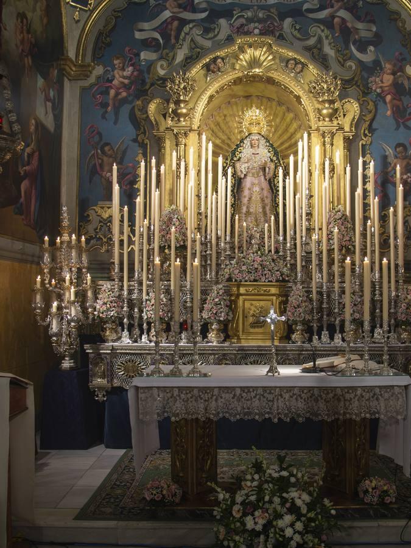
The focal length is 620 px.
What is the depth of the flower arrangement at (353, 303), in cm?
740.2
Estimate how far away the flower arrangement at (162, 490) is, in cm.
528.9
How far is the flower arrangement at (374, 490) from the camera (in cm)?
529.3
